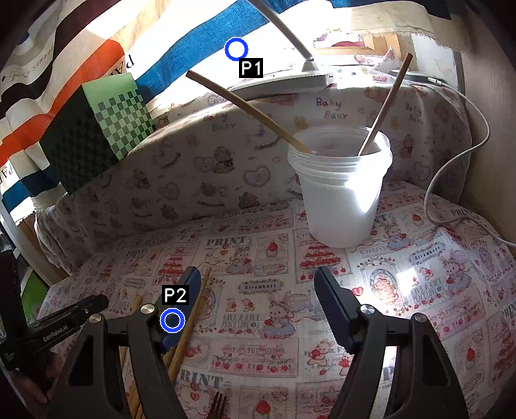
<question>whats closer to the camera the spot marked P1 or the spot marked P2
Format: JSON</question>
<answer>{"answer": "spot marked P2"}</answer>
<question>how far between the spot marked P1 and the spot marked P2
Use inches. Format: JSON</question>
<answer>{"answer_in": 13.9}</answer>
